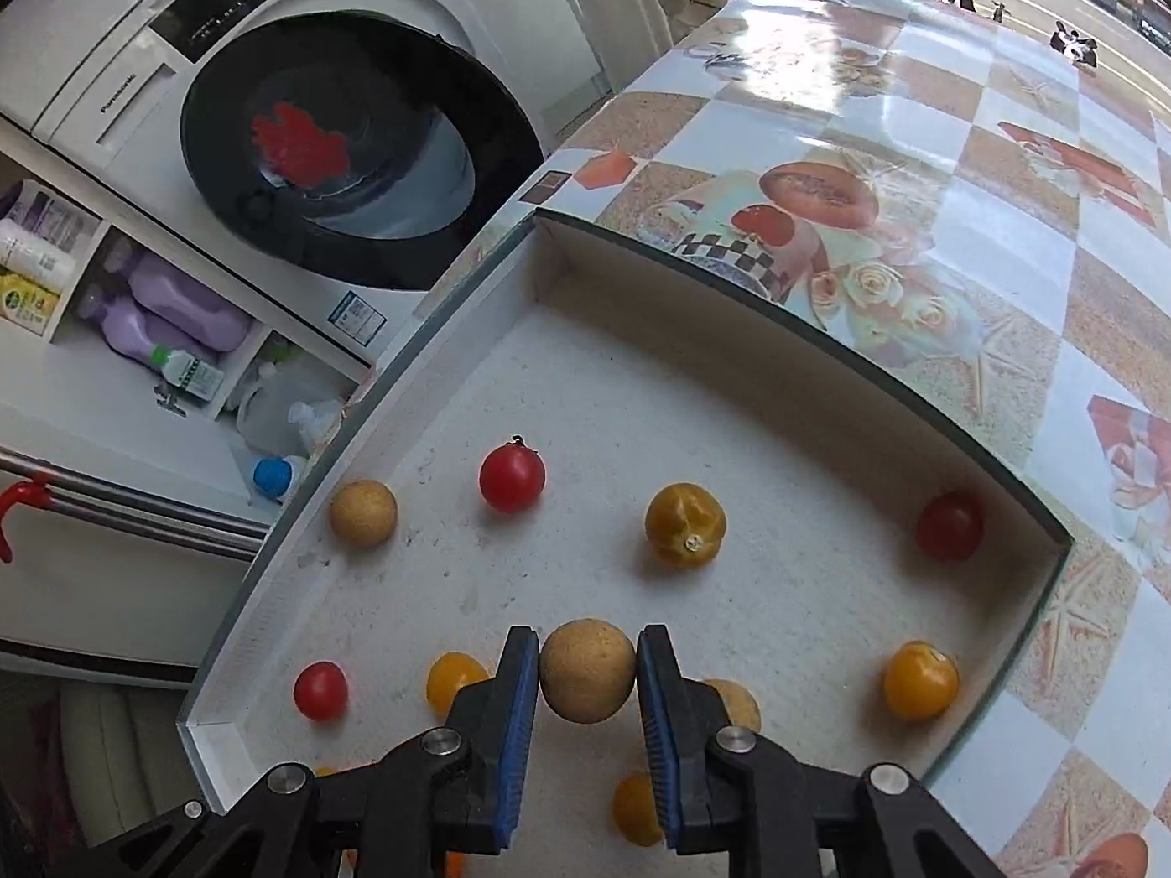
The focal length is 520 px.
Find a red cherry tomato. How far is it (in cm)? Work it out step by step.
Location: (511, 473)
Edges: (482, 496), (540, 459)
Span in the image = sqrt((540 - 482)**2 + (496 - 459)**2) = 69 px
Actual span ~ 2.2 cm
Distance from the camera = focal length * actual span / span in the image = 520 * 2.2 / 69 = 16.6 cm
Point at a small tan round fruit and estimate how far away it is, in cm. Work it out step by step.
Location: (585, 658)
Edges: (587, 619), (587, 723)
Span in the image = 723 - 619 = 104 px
Actual span ~ 2.5 cm
Distance from the camera = focal length * actual span / span in the image = 520 * 2.5 / 104 = 12.5 cm
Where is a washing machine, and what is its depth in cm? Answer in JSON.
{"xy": [320, 113], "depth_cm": 35.1}
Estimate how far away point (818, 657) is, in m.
0.133
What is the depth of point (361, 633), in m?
0.188
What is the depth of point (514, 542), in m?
0.174
